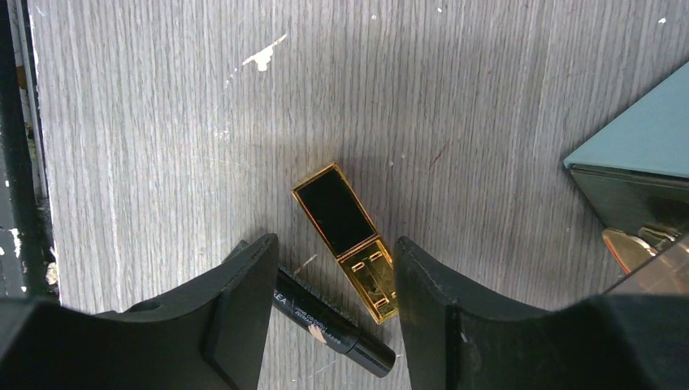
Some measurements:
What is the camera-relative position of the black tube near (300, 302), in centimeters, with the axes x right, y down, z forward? -1.8, 4.7, 16.1
